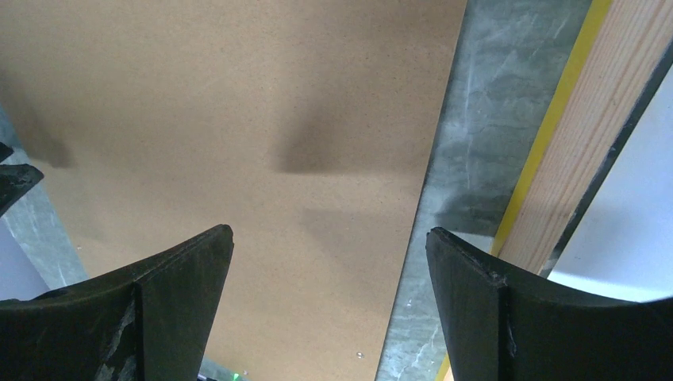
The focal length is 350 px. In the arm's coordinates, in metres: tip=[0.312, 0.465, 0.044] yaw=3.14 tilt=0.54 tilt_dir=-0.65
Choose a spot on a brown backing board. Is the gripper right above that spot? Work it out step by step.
Brown backing board: pixel (239, 114)
Going straight down, the gripper lands at: (351, 206)
Error right in the image ≈ -0.058 m
Error up in the image ≈ 0.038 m
Image right, in the arm's axes = (cos(yaw), sin(yaw)) = (cos(3.14), sin(3.14)) = (-1.000, 0.002)
Image up, in the arm's axes = (-sin(yaw), cos(yaw)) = (-0.002, -1.000)
Move = error right × image right + error up × image up = -0.058 × (-1.000, 0.002) + 0.038 × (-0.002, -1.000) = (0.058, -0.038) m
New position = tip + move = (0.312, 0.465) + (0.058, -0.038) = (0.370, 0.427) m
Length of the move = √(0.058² + (-0.038)²) = 0.069 m
Lined up (within 0.02 m)? 0.069 ≥ 0.02, so no
